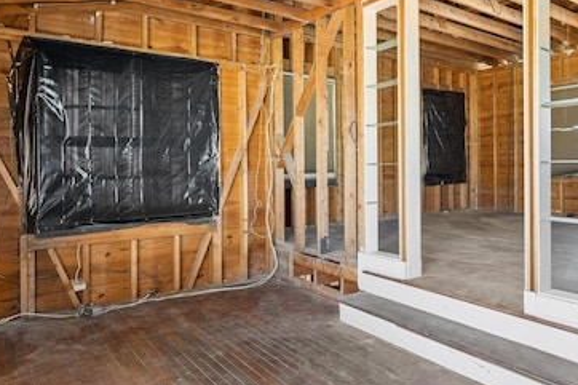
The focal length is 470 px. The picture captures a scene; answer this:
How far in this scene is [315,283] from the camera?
548 centimetres

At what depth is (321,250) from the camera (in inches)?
211

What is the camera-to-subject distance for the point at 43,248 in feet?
16.8

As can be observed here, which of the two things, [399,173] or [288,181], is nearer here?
[399,173]

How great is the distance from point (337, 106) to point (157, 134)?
2.65 m

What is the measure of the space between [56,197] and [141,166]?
2.72 feet

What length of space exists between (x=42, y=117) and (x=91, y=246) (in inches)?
55.3

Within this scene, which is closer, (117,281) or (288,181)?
(117,281)

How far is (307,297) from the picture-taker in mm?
5245

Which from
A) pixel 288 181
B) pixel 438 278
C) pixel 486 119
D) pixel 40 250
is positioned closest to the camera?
pixel 438 278

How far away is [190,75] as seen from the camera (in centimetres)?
567

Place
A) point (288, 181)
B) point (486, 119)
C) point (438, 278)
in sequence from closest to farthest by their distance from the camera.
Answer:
1. point (438, 278)
2. point (288, 181)
3. point (486, 119)

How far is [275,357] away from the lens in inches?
145

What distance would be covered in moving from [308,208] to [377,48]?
3124mm

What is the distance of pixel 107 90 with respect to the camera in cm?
519

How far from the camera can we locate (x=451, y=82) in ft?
27.6

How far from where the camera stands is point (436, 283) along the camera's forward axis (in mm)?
3884

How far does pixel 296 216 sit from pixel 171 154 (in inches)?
62.9

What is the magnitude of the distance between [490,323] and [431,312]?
572 mm

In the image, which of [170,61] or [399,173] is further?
[170,61]

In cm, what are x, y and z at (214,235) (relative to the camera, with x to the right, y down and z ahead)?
(-86, 52, 601)

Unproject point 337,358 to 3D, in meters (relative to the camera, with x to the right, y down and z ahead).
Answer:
(0.38, 1.23, 3.54)

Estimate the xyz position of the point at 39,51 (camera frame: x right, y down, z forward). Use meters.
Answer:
(-2.36, -1.37, 4.90)
